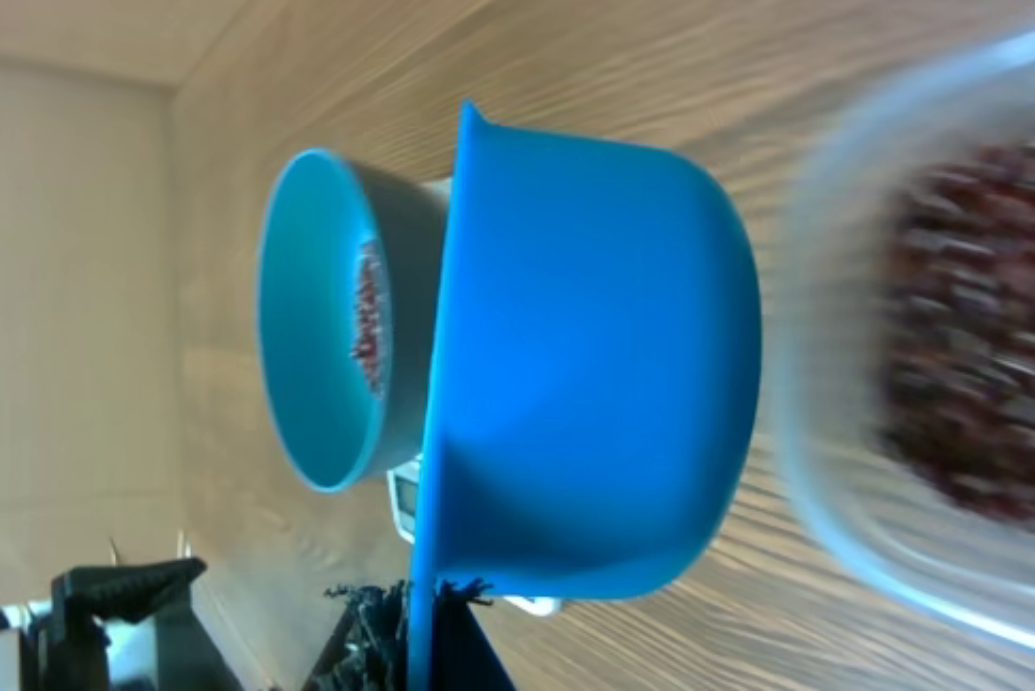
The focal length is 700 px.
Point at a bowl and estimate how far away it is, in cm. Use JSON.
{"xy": [330, 426], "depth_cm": 39.6}
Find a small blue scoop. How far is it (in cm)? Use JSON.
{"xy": [539, 478], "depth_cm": 9.7}
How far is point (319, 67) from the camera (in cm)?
57.1
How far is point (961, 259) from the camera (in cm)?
15.8
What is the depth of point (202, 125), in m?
0.898
